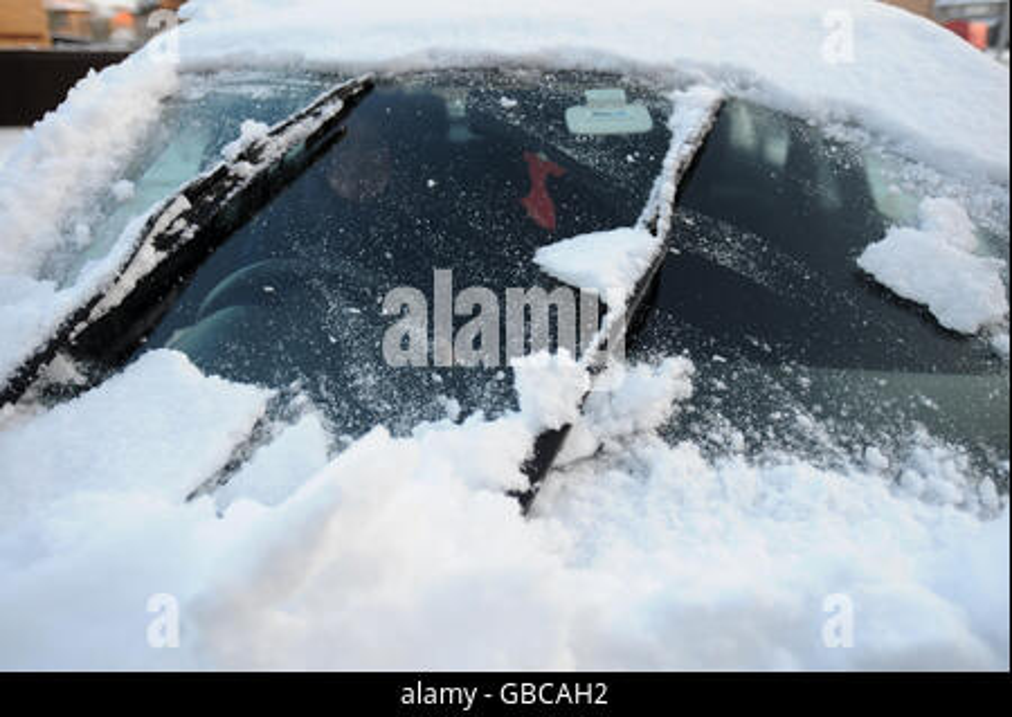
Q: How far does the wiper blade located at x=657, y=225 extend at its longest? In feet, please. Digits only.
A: 1.7
